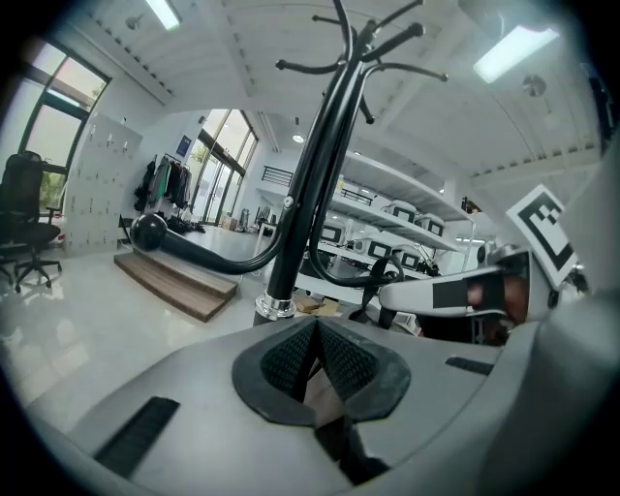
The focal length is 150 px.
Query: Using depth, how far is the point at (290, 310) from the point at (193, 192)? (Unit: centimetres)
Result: 502.9 centimetres
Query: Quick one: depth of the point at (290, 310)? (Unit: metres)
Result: 0.167 metres
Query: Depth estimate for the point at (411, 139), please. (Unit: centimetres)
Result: 153.5 centimetres
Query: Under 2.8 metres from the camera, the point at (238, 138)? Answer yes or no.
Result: no
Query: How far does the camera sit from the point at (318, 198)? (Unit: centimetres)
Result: 15.9 centimetres
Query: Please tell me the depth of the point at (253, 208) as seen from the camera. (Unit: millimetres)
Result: 6853 millimetres
